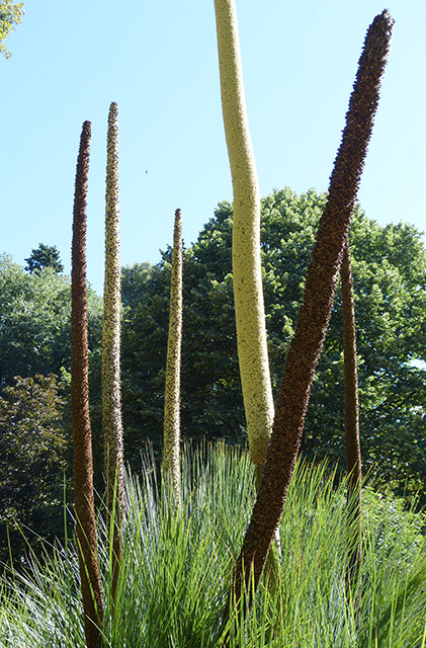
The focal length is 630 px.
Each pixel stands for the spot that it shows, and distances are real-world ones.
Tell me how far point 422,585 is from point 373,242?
57.1 ft

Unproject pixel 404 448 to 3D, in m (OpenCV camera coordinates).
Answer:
(4.78, 3.10, 15.83)

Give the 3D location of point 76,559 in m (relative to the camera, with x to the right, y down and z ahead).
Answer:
(-0.95, 1.63, 4.39)

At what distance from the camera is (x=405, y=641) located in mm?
2500

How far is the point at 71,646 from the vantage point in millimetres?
3064

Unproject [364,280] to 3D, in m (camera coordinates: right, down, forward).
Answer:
(4.21, -1.19, 17.56)

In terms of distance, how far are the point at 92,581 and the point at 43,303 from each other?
35.9 m

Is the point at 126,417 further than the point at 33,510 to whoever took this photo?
No

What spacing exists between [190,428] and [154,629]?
14.3 meters

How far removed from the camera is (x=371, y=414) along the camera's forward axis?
56.3 ft

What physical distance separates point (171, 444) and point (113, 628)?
4069 millimetres

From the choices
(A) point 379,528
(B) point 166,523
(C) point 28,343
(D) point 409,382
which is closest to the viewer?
(B) point 166,523

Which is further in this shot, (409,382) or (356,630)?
(409,382)

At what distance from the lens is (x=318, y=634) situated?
2.38 m

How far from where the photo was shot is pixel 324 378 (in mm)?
16078

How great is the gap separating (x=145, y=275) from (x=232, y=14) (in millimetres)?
34988

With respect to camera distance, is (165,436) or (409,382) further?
(409,382)

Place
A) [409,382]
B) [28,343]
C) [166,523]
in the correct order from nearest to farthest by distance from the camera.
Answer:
[166,523] → [409,382] → [28,343]

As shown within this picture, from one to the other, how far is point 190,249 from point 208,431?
5.60m

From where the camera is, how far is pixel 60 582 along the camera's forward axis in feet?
11.6

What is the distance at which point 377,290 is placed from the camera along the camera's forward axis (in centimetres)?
1689

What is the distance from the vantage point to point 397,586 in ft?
9.46

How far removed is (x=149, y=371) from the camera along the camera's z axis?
1825cm
